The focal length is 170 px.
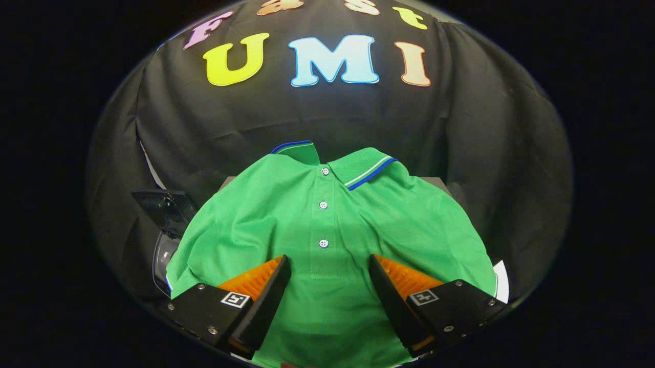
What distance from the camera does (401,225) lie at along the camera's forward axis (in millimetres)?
159

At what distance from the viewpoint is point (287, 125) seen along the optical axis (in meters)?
0.67

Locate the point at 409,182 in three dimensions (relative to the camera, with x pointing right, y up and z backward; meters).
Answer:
(0.103, 0.012, -0.202)

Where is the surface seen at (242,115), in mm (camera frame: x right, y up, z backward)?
(-397, 390, -604)

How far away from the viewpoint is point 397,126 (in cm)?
68.9

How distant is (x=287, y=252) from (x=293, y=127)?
0.67m

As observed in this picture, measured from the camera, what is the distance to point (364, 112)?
25.27 inches

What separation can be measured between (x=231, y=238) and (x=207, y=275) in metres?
0.06

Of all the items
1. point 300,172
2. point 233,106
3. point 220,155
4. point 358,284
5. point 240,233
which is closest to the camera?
point 358,284

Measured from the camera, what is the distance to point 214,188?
77.4cm

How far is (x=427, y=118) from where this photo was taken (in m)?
0.66

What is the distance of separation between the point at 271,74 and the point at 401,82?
559mm

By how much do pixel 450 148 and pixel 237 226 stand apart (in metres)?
0.93

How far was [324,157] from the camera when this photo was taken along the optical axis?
2.572 ft

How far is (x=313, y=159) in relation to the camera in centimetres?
23.0

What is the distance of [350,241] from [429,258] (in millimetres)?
80

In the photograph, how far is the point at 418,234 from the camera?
0.15 m

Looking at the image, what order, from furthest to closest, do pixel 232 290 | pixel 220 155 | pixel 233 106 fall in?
pixel 220 155 → pixel 233 106 → pixel 232 290

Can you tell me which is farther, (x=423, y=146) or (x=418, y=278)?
(x=423, y=146)

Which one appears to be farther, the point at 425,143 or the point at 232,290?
the point at 425,143

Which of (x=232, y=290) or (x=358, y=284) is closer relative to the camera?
(x=232, y=290)

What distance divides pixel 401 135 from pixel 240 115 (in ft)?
2.52

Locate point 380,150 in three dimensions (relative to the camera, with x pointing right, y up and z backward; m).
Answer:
(0.244, 0.227, -0.774)
